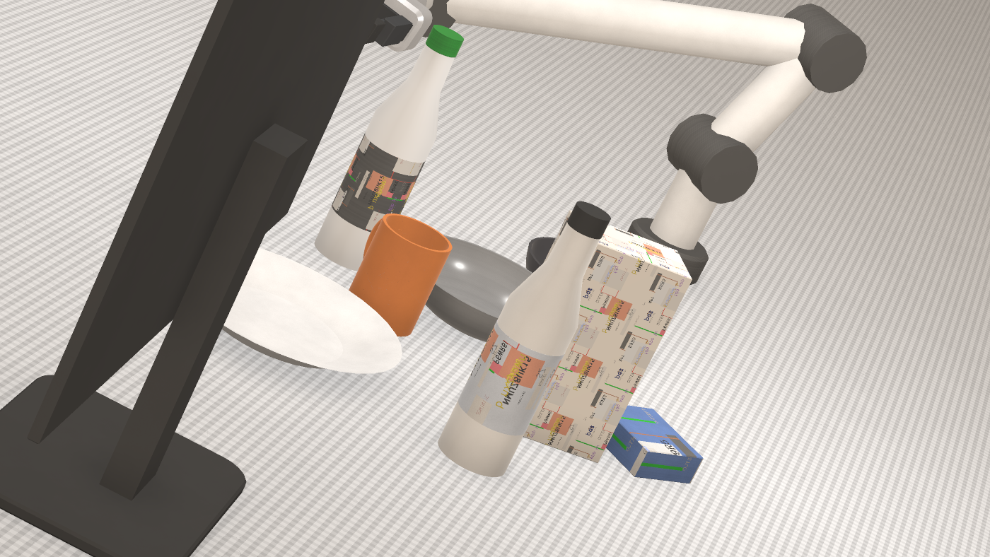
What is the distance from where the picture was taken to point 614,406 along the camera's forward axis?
236.8 cm

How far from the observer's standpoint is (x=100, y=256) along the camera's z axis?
7.601ft

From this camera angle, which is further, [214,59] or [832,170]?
[832,170]

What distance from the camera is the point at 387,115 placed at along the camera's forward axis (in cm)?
250.8

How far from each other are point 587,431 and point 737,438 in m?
0.265

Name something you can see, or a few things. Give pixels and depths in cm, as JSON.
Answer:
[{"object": "mug", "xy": [400, 269], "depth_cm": 242.2}, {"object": "plate", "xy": [309, 319], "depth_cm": 238.3}]

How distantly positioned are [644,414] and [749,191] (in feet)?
3.197

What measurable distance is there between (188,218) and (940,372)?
148.3 centimetres

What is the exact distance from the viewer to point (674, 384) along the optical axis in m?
2.655

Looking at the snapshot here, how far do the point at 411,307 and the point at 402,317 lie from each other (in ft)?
0.037

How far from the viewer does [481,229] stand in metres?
2.817

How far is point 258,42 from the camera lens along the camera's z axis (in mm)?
1689

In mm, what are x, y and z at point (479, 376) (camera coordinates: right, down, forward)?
(-12, 78, 2241)

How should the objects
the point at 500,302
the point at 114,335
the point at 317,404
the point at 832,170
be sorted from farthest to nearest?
1. the point at 832,170
2. the point at 500,302
3. the point at 317,404
4. the point at 114,335

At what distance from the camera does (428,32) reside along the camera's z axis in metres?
2.876

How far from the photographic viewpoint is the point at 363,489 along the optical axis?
213.2cm

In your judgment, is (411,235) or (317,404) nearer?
(317,404)

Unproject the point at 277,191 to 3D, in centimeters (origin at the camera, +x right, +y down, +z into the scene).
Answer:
(-14.4, -5.8, 187.1)
